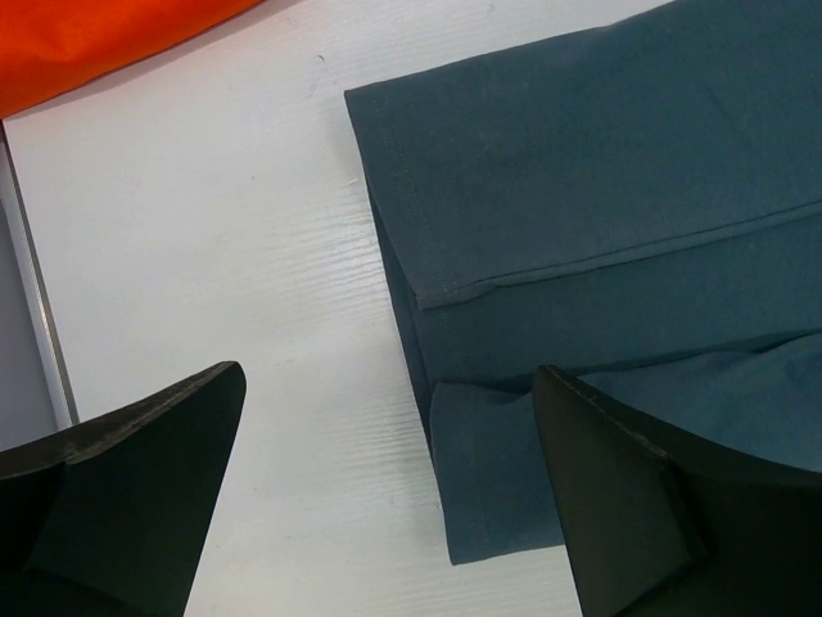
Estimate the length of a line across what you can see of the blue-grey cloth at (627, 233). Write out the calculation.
Actual size ≈ 16.8 cm
Edge pixels: (572, 34), (663, 361)
Size in pixels = √((663 - 572)² + (361 - 34)²) = 339 px
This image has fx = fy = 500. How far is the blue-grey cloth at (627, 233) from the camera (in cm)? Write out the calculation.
Depth = focal length × actual size / size in pixels = 500 × 16.8 / 339 = 24.8 cm
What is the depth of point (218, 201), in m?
0.280
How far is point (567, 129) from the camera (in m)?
0.244
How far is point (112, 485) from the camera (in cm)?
8.5
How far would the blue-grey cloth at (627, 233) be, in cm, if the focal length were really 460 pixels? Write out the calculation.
Depth = focal length × actual size / size in pixels = 460 × 16.8 / 339 = 22.8 cm
